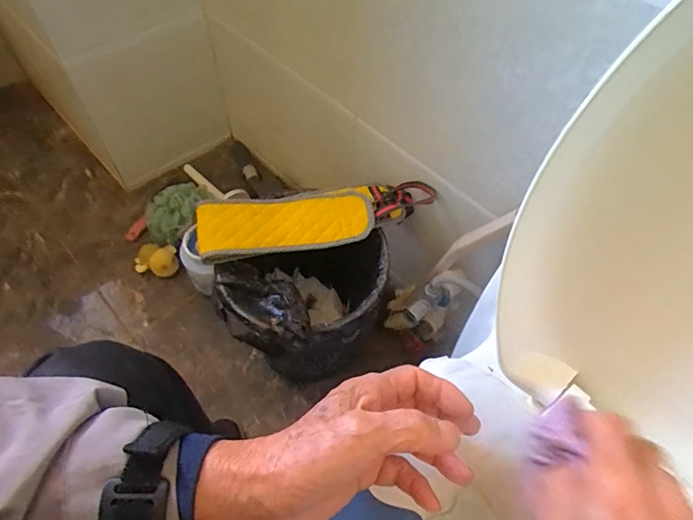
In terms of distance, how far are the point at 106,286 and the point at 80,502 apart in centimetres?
73.8

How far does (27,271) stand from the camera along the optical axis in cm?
90.8

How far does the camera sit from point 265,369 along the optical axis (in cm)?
81.5

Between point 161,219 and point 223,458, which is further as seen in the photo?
point 161,219

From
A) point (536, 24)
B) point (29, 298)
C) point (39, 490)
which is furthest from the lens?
point (29, 298)

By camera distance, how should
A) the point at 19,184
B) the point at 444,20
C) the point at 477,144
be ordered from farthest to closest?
the point at 19,184 > the point at 477,144 > the point at 444,20

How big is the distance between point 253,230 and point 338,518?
0.398 meters

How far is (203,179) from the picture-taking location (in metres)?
0.932

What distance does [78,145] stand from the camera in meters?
1.137

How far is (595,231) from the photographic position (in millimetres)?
292

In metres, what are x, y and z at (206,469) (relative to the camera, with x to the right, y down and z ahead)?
(-0.077, 0.115, 0.251)

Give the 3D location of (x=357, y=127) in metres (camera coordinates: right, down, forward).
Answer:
(0.018, -0.212, 0.737)

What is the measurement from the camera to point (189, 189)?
918 millimetres

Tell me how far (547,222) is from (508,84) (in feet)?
0.862

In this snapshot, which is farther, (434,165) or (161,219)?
(161,219)

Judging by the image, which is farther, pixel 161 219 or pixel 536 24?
pixel 161 219

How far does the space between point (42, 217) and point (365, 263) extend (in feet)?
2.402

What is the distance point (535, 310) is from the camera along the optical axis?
0.341 metres

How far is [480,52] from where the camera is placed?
48.7cm

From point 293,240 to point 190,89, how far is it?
2.309 ft

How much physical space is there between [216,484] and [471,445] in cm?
19.7

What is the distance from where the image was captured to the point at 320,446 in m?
0.253

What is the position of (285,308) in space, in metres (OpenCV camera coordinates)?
(-0.081, 0.065, 0.608)
